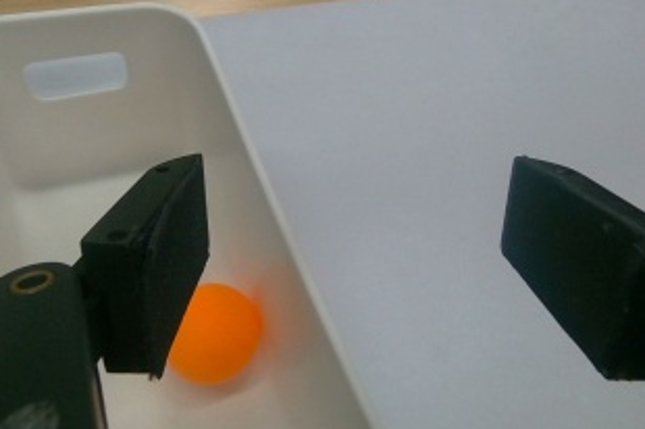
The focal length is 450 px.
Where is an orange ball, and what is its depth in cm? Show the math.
Location: (219, 330)
Endpoints: (200, 382), (237, 291)
Size in pixels = √((237 - 200)² + (382 - 291)²) = 98 px
Actual size ≈ 3.8 cm
Distance = focal length · actual size / size in pixels = 450 · 3.8 / 98 = 17.4 cm
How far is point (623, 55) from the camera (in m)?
0.413
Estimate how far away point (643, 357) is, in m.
0.073
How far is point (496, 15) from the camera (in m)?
0.402
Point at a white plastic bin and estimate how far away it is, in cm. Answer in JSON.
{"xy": [61, 98], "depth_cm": 20.0}
